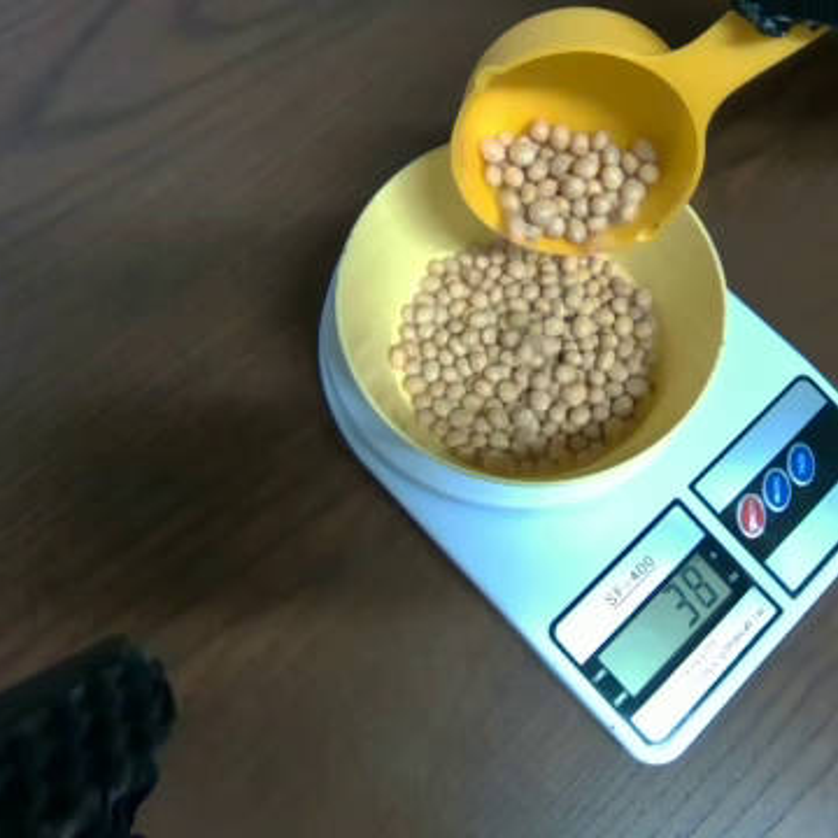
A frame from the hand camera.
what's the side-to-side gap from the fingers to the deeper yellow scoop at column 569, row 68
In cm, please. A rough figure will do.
1 centimetre to the right
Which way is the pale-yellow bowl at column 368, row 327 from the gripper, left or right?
left
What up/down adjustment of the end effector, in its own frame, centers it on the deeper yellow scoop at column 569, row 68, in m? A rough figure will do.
up: 0.07 metres
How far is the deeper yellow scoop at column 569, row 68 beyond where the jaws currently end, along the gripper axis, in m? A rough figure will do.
around 0.13 metres
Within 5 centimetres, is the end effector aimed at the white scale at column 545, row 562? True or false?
false
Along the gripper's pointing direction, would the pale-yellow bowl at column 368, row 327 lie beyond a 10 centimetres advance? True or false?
true
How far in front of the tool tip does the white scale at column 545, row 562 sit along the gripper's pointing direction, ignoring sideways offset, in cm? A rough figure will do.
around 15 centimetres
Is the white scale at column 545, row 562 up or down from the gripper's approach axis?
down
